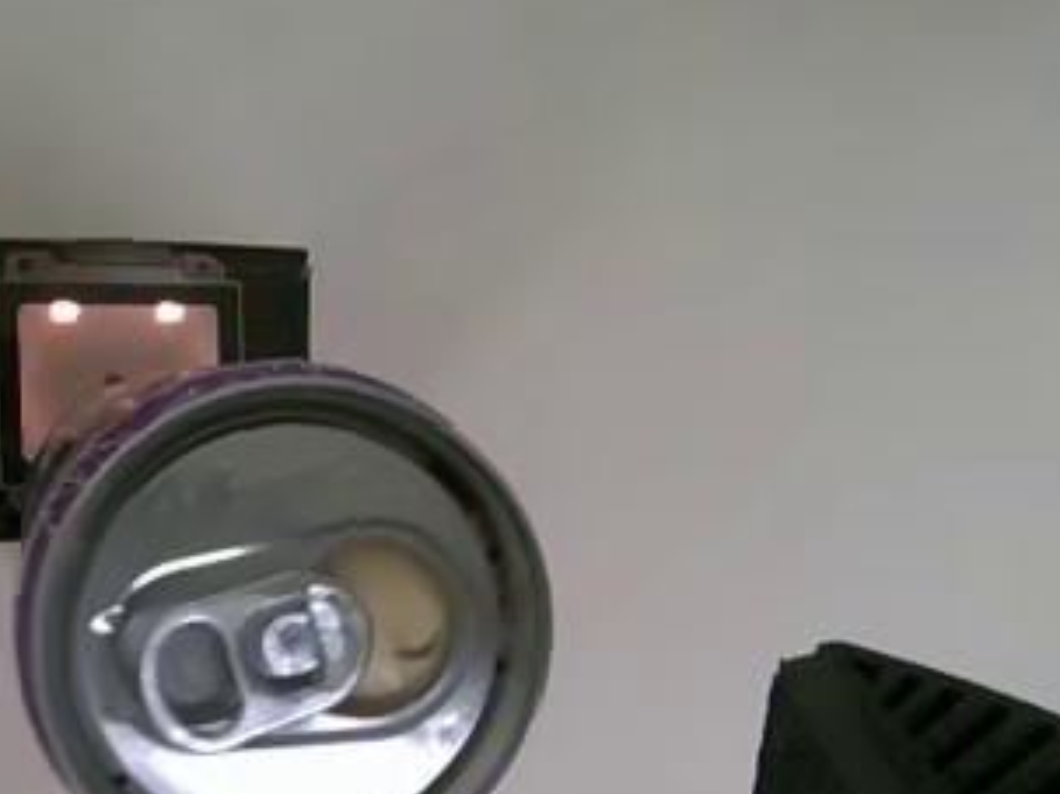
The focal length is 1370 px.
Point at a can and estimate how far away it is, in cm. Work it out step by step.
Location: (281, 613)
Opposite edges: (19, 626), (550, 626)
Size in pixels = 550 - 19 = 531 px
True size ≈ 5.6 cm
Distance = focal length * true size / size in pixels = 1370 * 5.6 / 531 = 14.4 cm
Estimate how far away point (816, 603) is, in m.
0.327
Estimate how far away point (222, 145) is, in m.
0.280
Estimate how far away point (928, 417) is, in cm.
32.7
